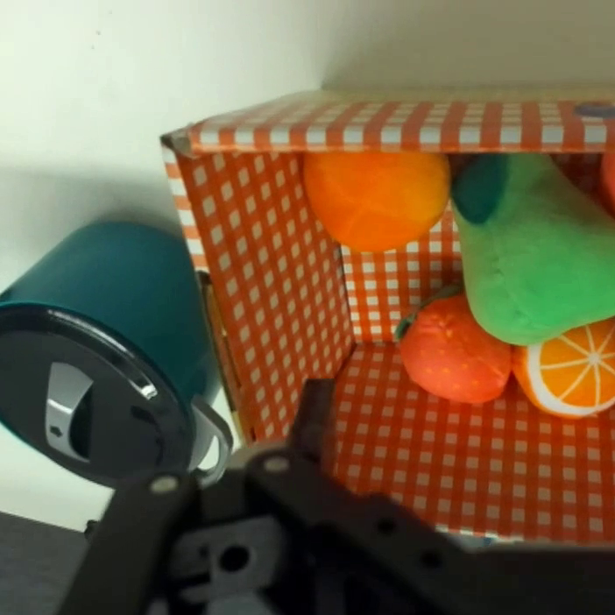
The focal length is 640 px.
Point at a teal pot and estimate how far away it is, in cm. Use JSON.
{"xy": [81, 353], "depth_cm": 26.6}
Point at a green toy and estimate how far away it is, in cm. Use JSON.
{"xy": [555, 264], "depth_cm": 22.5}
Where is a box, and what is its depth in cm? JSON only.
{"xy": [505, 471], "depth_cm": 28.5}
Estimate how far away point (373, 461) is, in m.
0.294
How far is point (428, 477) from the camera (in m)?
0.287
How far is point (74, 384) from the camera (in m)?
0.272
